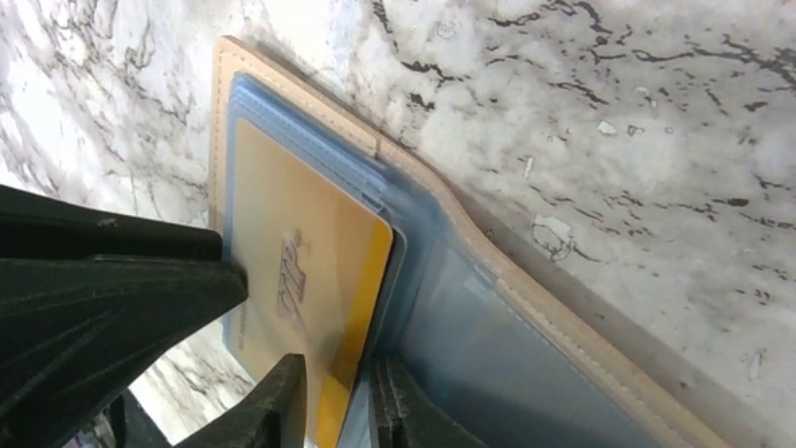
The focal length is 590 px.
* **gap fingertips the gold credit card at (312, 242):** 0.032m
